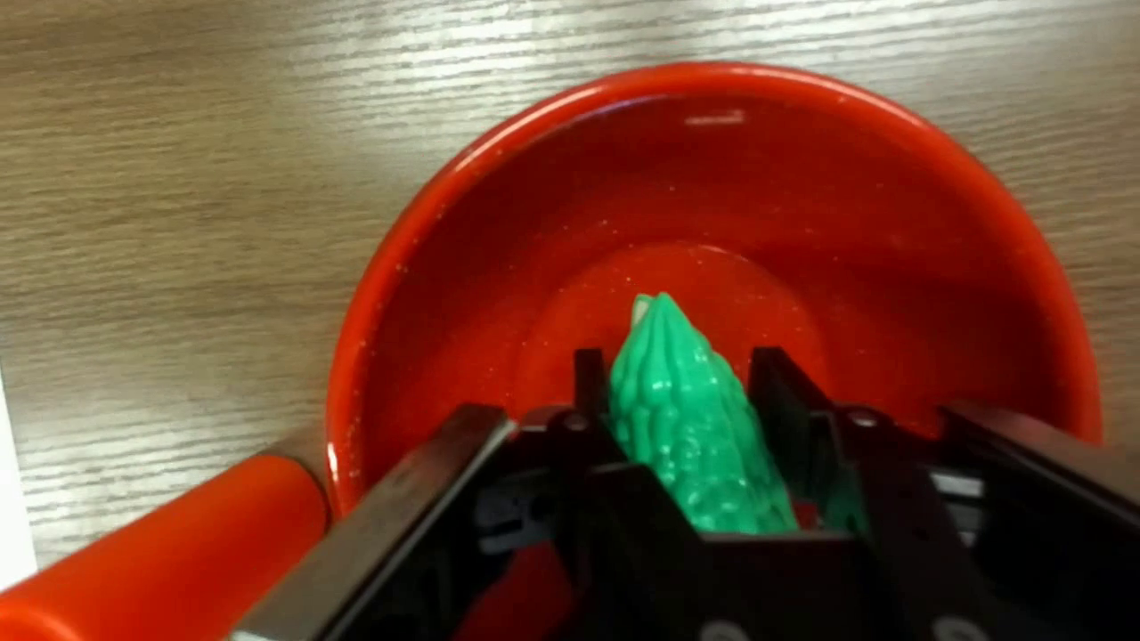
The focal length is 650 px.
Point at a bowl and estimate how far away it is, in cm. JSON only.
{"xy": [742, 188], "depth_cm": 16.6}
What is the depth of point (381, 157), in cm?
18.8
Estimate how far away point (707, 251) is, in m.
0.18
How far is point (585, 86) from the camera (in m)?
0.14
